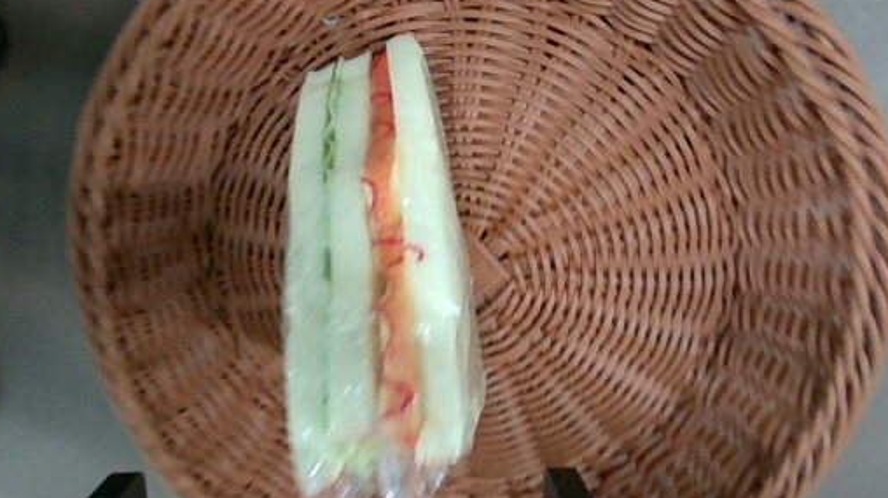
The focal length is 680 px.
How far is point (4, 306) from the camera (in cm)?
33.1
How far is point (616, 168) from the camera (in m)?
0.257
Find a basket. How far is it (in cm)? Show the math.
Pixel: (675, 175)
Edge pixels: (93, 346), (875, 107)
Size in pixels = √((875 − 93)² + (346 − 107)²) = 818 px
True size ≈ 28.7 cm
Distance = focal length × true size / size in pixels = 680 × 28.7 / 818 = 23.9 cm
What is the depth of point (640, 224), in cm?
26.1
